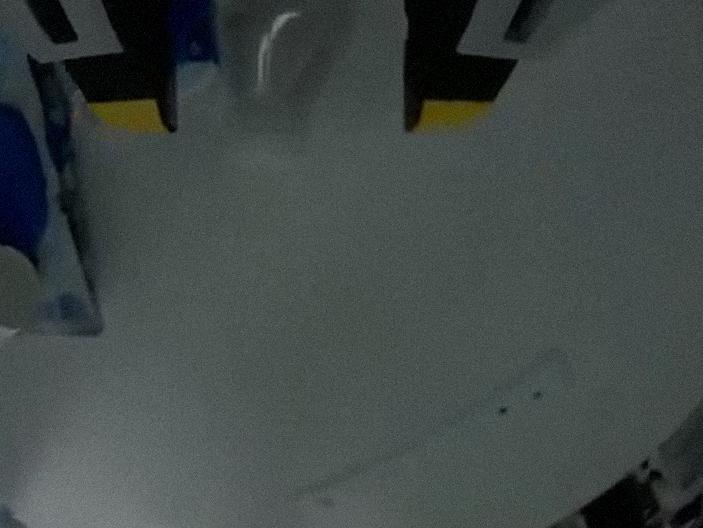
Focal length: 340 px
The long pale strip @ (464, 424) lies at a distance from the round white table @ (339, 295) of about 16 centimetres.
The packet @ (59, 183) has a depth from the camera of 12 centimetres.
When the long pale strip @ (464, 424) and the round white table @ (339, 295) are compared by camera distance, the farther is the long pale strip.
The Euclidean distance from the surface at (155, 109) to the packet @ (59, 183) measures 10 centimetres.
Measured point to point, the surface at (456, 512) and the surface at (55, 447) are 51 centimetres apart.
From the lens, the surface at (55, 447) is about 25 centimetres away.
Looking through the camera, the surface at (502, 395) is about 23 centimetres away.
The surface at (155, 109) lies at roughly 8 centimetres from the camera.
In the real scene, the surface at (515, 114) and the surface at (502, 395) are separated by 20 centimetres, point to point.
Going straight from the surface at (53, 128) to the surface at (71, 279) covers 9 centimetres.
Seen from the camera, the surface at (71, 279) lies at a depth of 14 centimetres.
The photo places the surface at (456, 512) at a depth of 33 centimetres.
